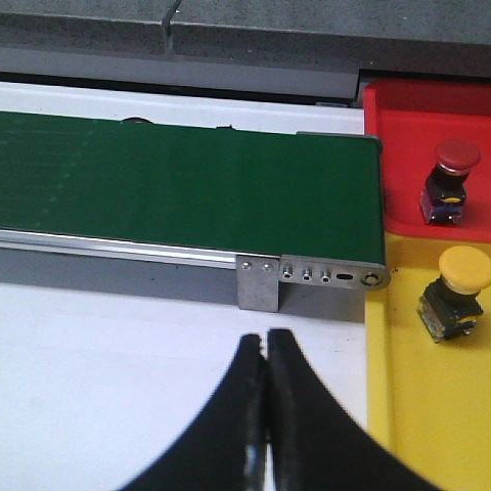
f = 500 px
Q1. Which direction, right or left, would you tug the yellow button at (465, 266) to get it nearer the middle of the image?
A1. Left

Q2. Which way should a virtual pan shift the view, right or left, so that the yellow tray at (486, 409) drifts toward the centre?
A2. Right

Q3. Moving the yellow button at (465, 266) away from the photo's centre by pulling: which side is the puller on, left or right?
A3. Right

